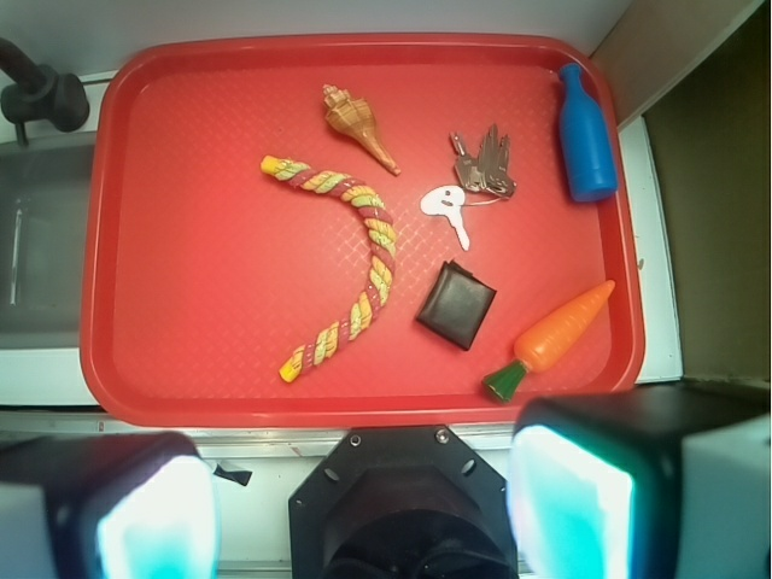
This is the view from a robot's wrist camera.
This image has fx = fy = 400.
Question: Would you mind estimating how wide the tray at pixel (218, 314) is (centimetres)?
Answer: approx. 39.8 centimetres

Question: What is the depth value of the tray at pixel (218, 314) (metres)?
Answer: approx. 0.285 metres

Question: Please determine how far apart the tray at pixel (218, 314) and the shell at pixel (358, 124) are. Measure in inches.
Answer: approx. 6.8 inches

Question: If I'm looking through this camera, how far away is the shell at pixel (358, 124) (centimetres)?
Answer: approx. 29.3 centimetres

